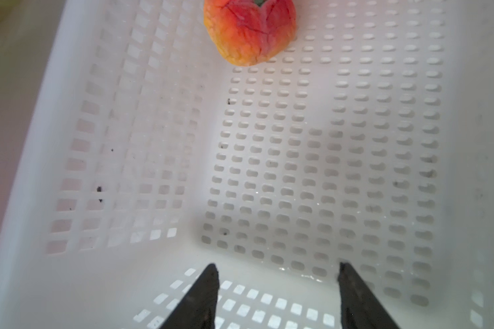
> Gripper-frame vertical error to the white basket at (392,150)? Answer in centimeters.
Nudge it 1.5 cm up.
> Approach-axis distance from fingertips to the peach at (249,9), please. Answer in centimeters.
Close to 11.9 cm.
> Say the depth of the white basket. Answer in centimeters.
Roughly 16.0 cm from the viewpoint.
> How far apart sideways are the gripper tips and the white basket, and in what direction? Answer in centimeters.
Just about 8.1 cm right.
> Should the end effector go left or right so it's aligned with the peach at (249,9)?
The answer is left.
